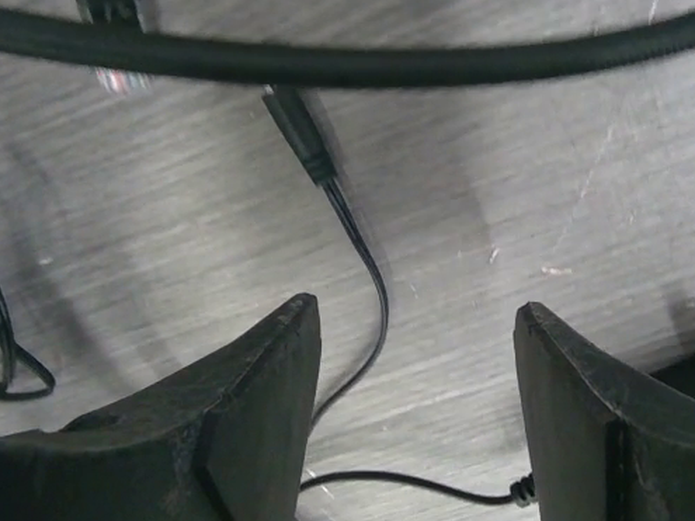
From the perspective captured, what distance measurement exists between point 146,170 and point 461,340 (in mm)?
100

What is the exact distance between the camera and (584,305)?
171mm

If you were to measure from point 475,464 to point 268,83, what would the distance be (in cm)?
16.0

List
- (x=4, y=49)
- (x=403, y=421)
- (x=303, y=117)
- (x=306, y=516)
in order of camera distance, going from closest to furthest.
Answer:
(x=4, y=49) < (x=303, y=117) < (x=403, y=421) < (x=306, y=516)

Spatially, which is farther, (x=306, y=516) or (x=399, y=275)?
(x=306, y=516)

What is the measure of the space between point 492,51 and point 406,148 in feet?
0.240

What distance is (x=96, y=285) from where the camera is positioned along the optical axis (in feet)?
0.605

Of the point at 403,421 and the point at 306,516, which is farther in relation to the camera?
the point at 306,516

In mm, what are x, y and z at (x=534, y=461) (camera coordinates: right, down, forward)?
(37, 40, 117)

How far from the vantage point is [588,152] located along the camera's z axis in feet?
0.492

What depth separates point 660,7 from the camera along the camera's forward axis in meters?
0.132

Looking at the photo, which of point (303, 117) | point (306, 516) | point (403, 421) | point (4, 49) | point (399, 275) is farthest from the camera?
point (306, 516)

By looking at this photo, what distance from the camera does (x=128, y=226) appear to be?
175 mm

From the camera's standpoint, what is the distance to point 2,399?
0.204 m

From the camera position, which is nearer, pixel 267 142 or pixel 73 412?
pixel 267 142

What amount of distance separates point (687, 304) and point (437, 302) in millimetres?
74

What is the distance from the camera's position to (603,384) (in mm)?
86

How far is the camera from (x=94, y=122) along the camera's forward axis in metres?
0.162

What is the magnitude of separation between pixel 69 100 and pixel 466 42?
100 millimetres

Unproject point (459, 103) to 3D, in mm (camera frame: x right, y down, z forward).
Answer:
(28, -39, 148)

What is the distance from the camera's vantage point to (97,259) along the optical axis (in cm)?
18.0

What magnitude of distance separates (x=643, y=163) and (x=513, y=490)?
113mm

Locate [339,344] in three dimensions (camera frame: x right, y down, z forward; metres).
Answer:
(-0.002, 0.025, 0.186)
